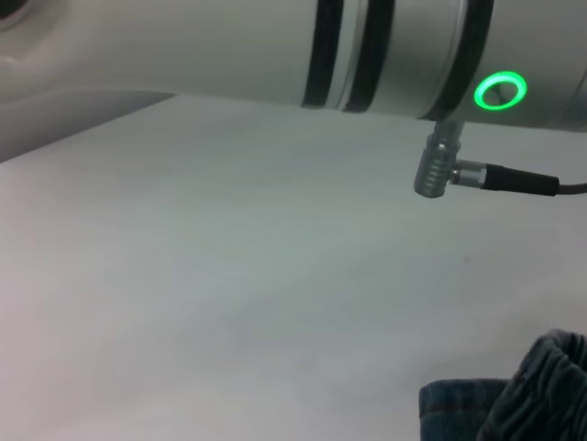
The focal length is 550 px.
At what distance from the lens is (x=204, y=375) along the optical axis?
0.342m

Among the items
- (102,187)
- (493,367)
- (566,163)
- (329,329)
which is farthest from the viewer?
(102,187)

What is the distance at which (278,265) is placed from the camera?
0.393 m

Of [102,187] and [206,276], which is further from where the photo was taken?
[102,187]

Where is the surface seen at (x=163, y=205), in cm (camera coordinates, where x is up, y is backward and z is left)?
(1.4, -47.1, 11.4)

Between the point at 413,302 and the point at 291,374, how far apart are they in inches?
3.41

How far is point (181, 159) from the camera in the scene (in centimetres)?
51.5

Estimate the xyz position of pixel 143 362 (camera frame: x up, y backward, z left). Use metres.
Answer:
(-0.090, -0.360, 0.100)

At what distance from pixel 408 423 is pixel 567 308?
0.373 feet

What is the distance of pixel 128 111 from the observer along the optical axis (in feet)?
1.980

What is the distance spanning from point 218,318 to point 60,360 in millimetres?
111

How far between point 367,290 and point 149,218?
0.670ft

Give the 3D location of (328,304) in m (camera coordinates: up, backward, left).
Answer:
(-0.053, -0.358, -0.019)

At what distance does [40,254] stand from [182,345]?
0.177m

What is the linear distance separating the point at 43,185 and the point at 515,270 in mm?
427

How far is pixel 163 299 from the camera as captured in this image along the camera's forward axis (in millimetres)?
395

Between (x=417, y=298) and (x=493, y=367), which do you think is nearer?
(x=493, y=367)

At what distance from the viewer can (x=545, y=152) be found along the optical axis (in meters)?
0.411

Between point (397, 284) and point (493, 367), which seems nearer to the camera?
point (493, 367)

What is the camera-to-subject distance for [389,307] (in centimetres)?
34.6

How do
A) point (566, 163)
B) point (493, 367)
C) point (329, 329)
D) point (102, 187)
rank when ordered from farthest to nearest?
point (102, 187) → point (566, 163) → point (329, 329) → point (493, 367)

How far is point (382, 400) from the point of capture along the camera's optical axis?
0.305 m

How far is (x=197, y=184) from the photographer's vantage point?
481mm
